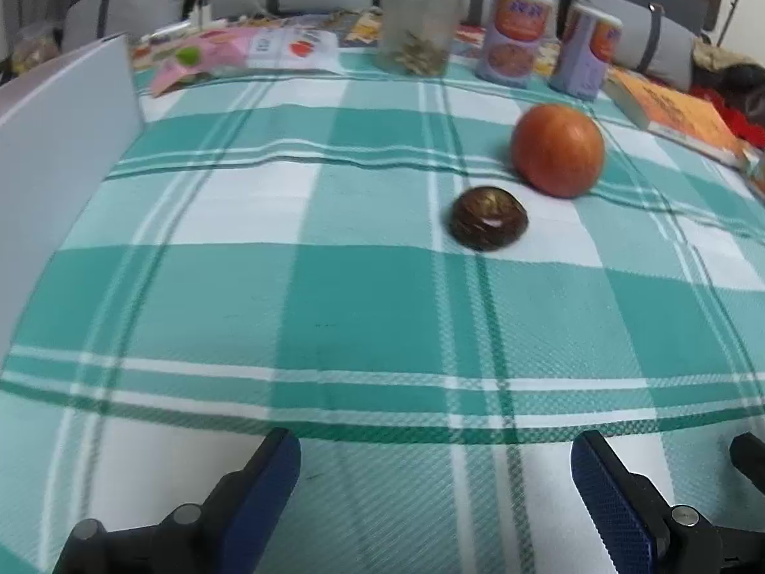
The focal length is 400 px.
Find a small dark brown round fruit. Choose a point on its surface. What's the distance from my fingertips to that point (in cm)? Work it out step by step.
Where the fingertips would meet: at (432, 430), depth ≈ 13.1 cm
Small dark brown round fruit: at (488, 219), depth ≈ 19.5 cm
Forward = object depth − fingertip depth = 19.5 − 13.1 = 6.4 cm
Right of the fingertips ≈ 2.8 cm
Down from the fingertips ≈ -8.9 cm
Total distance = √(forward² + right² + down²) = √(6.4² + 2.8² + (-8.9)²) = 11.3 cm
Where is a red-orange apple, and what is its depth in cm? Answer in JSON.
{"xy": [558, 150], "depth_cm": 22.1}
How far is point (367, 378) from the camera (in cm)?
15.4
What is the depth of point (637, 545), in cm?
6.9
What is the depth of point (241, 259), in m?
0.180
